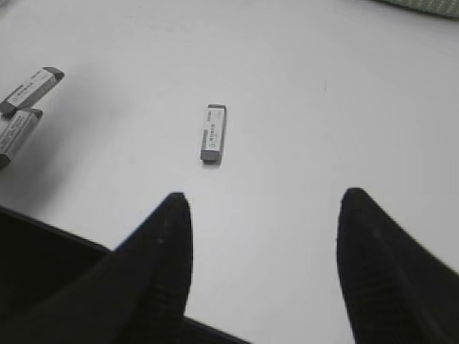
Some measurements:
how far do the fingers have to go forward to get to the eraser located at (34, 89)
In cm, please.
Answer: 28.3
Give me the side offset to the eraser located at (34, 89), measured from the fingertips. In cm, please. Count right as positive.
Answer: -19.4
